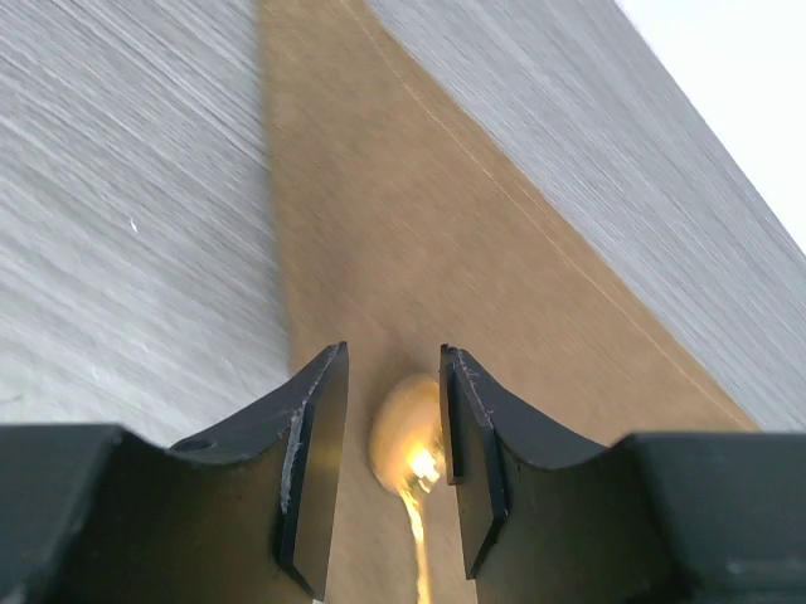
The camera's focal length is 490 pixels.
**From the tips of the fingers, how far is it to the gold spoon? A rough figure will do.**
roughly 9 cm

